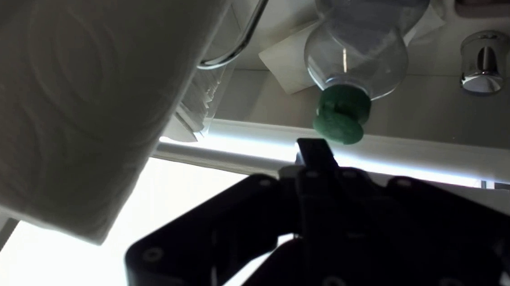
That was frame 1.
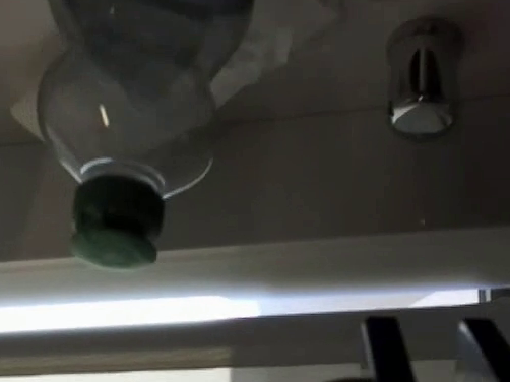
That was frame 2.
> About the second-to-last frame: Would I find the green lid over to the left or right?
Right.
